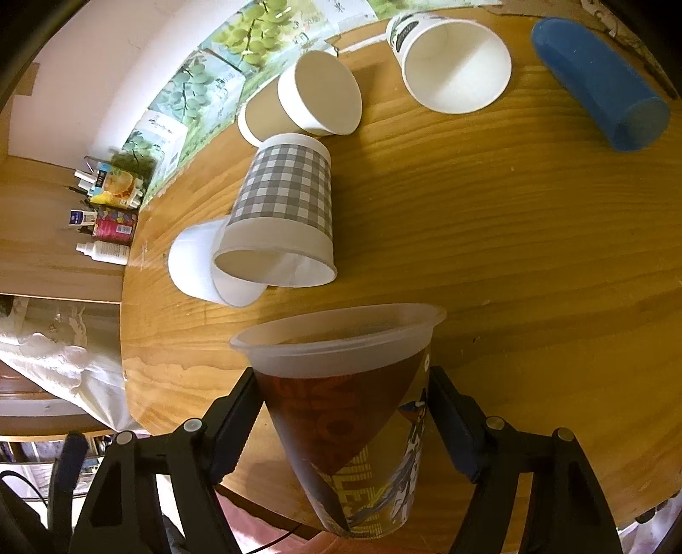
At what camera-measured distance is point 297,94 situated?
119 mm

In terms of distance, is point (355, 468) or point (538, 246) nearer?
point (355, 468)

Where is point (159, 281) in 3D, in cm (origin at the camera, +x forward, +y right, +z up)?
(30.6, -26.3, 2.8)

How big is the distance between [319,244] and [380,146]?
93mm

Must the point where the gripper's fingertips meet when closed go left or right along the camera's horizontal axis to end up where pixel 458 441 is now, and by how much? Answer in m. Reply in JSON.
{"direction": "right", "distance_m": 0.037}

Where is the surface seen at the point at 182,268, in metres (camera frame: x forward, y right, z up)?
(0.177, -0.126, 0.025)

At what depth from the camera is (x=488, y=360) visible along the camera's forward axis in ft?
0.40

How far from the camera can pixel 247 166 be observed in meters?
0.23

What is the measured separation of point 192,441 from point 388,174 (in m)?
0.17

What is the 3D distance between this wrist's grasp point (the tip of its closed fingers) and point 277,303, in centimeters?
8.6

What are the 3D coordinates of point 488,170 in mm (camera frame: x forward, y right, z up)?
(124, 85, 77)

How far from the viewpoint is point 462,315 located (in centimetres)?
13.0

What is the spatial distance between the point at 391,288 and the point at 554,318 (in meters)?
0.10

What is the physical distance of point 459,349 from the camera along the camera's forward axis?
0.13 m

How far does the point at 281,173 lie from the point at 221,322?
15.3 centimetres

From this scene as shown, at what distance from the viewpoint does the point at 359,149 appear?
6.53 inches

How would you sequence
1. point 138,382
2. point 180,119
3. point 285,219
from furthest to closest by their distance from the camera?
point 138,382 > point 180,119 > point 285,219

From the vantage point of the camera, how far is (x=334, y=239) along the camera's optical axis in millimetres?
170

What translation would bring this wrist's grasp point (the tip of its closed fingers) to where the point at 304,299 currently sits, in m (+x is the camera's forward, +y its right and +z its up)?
(0.049, -0.029, 0.037)

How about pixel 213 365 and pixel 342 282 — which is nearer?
pixel 342 282

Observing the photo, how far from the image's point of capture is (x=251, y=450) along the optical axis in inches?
7.82

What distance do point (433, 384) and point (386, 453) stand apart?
1.34 inches

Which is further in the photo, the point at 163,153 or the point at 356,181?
the point at 163,153

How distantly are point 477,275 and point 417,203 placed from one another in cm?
5.5

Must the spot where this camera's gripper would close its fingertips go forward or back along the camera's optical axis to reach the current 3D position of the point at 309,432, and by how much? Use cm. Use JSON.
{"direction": "back", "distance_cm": 4.9}

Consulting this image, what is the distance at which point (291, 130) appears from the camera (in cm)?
15.6

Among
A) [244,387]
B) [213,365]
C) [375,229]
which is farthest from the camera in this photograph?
[213,365]
